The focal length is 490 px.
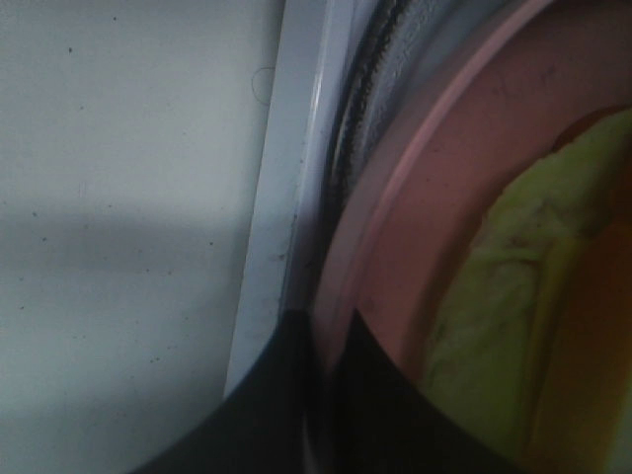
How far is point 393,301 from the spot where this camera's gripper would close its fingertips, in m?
0.03

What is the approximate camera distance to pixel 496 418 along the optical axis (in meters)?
0.14

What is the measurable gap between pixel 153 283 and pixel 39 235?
3.7 centimetres

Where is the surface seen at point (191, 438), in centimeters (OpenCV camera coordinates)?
(-1.7, 3.0, 6.7)

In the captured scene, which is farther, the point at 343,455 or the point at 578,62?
the point at 578,62

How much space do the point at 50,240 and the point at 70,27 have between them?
6.3 cm

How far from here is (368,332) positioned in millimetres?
102

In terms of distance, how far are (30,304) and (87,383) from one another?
1.27 inches

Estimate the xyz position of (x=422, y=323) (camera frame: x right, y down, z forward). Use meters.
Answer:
(0.031, 0.031, 0.143)

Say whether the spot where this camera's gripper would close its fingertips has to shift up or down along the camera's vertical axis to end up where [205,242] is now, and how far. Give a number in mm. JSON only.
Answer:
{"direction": "up", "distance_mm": 23}

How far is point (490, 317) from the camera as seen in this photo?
0.468 feet

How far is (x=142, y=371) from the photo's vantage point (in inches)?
6.69

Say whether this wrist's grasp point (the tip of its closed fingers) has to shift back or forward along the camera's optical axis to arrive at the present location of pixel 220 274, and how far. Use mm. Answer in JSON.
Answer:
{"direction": "forward", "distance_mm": 56}

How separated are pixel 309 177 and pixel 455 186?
4.1 cm

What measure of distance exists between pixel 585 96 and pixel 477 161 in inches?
1.45

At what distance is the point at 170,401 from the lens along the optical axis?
176 mm

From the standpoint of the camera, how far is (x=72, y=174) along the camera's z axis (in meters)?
0.15

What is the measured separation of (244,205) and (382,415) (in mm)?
113

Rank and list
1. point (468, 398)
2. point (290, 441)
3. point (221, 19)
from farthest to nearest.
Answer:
point (221, 19), point (468, 398), point (290, 441)

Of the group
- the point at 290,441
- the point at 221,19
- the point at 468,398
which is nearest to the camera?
the point at 290,441

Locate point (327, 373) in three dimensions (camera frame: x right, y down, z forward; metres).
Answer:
(0.002, 0.031, 0.100)

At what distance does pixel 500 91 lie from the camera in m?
0.13

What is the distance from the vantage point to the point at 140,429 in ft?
0.57

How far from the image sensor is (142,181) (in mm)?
159

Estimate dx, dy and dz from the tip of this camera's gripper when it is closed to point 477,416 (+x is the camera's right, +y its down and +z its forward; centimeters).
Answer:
(4.4, 2.3, 1.7)

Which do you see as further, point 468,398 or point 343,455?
point 468,398
